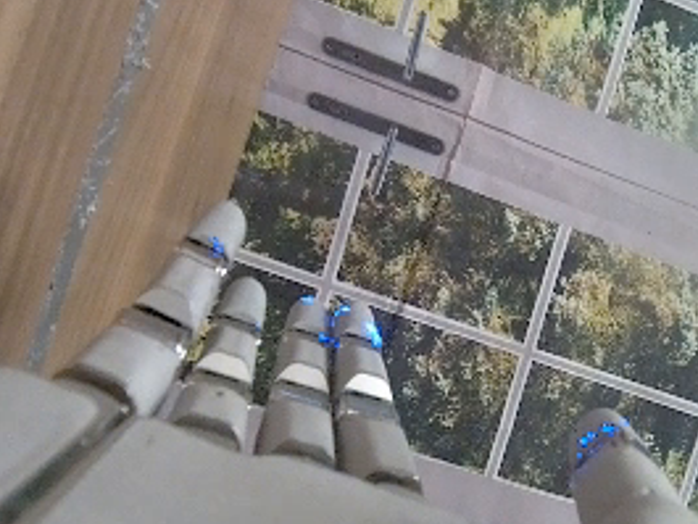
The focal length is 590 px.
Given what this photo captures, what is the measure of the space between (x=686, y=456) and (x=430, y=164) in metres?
0.364

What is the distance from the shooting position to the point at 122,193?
0.306 m

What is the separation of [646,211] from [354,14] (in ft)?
1.033

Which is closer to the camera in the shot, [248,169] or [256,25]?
[256,25]

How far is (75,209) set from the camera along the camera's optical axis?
0.862 ft

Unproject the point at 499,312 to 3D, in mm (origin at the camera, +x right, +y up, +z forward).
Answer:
(141, -44, 535)

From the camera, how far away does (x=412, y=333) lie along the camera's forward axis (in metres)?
0.532

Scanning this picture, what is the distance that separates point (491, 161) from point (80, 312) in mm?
367

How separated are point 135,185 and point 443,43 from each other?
1.067 feet

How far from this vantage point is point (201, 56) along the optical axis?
35.3 cm

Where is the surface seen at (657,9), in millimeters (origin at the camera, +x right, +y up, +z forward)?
(286, 214, 537)

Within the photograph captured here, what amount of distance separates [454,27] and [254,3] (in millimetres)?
197

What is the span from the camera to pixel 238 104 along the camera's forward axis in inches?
18.24

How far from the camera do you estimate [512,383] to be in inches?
21.04

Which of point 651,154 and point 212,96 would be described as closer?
point 212,96

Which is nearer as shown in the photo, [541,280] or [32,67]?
[32,67]

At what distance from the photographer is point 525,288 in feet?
1.756

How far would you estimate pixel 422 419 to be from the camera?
0.531 m

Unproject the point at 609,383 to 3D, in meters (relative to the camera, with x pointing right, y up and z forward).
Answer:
(0.252, -0.108, 0.537)

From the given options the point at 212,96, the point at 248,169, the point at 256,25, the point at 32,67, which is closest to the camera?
the point at 32,67

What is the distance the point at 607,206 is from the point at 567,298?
0.088 metres

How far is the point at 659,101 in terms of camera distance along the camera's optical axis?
1.760 feet

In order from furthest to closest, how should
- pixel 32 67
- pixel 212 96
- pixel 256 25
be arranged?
pixel 256 25, pixel 212 96, pixel 32 67
